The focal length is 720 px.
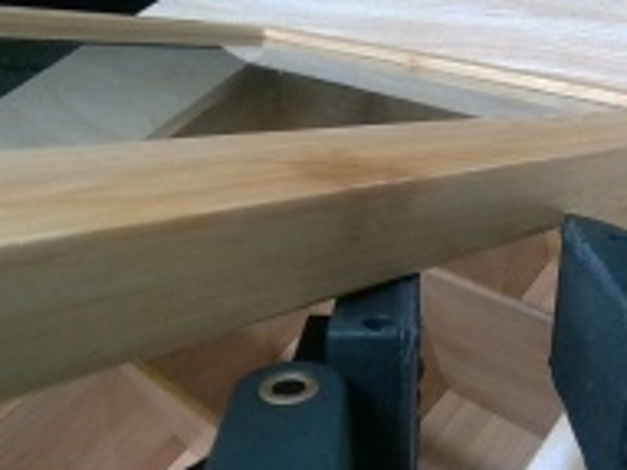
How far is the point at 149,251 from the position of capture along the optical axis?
64 millimetres

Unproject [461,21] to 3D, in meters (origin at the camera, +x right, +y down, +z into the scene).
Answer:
(0.099, -0.143, 0.470)

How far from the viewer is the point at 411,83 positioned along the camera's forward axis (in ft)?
0.909

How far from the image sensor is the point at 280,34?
13.21 inches

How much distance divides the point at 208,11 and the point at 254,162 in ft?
1.886

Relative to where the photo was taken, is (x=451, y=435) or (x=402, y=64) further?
(x=402, y=64)

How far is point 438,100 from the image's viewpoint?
26.3 centimetres

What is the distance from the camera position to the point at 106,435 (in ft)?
0.785

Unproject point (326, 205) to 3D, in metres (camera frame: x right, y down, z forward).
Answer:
(0.002, -0.003, 0.073)

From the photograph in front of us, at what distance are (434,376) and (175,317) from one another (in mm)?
190

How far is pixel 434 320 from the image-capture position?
0.221 metres

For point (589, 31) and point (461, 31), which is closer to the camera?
point (589, 31)

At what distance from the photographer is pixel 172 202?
0.066 meters

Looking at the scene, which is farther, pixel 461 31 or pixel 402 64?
pixel 461 31

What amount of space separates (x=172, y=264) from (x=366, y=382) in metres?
0.023

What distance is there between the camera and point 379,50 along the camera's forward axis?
0.296 m
